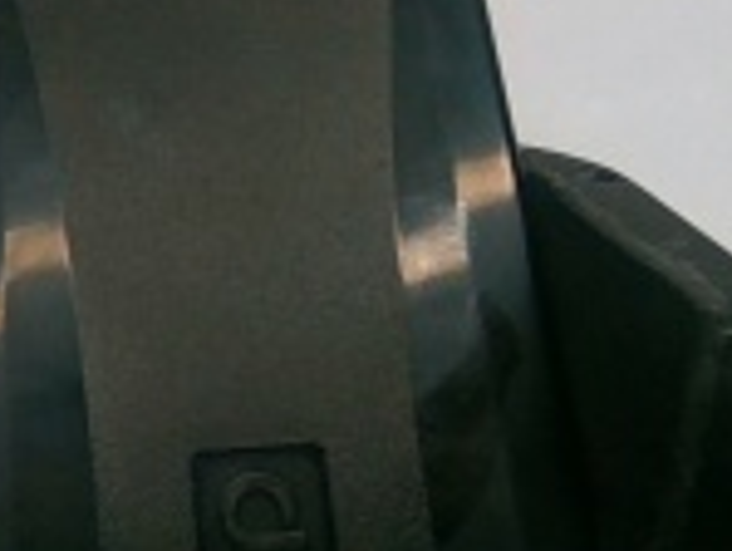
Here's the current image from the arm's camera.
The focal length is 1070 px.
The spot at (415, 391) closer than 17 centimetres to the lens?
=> Yes
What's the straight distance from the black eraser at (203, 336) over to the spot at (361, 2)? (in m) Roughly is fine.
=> 0.03 metres
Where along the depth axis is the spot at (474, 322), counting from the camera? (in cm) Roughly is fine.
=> 8 centimetres
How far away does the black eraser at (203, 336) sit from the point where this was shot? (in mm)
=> 73 millimetres
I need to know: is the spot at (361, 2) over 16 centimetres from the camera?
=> No
